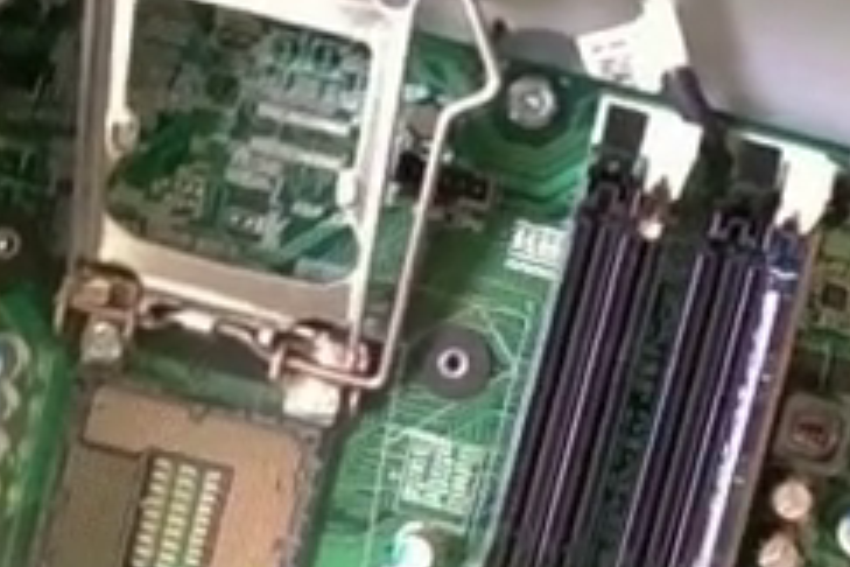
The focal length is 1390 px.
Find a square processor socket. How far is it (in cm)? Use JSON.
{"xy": [180, 509], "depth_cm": 22.5}
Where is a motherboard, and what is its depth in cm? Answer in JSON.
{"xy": [117, 456], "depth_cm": 22.2}
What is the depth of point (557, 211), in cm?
22.1
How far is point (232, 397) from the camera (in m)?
0.223
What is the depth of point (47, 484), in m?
0.223
